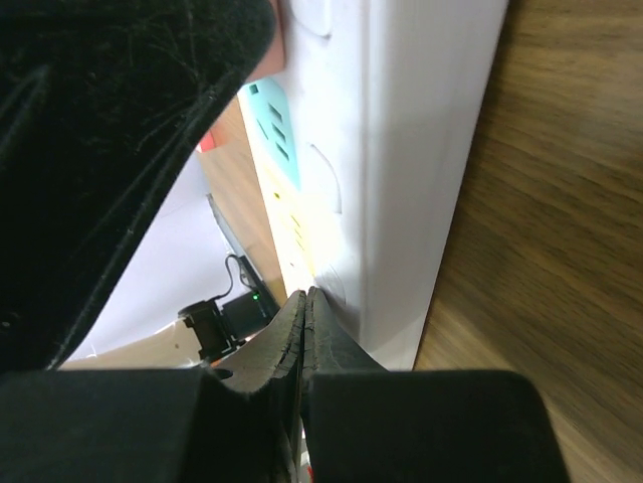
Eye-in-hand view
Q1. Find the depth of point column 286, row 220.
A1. Point column 286, row 220 sits about 15 cm away.

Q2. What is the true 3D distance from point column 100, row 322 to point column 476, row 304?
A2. 89 cm or so.

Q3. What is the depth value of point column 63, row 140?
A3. It's 6 cm away.

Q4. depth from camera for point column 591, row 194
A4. Depth: 7 cm.

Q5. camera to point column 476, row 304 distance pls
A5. Around 12 cm.

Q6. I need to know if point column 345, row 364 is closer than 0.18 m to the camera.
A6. yes

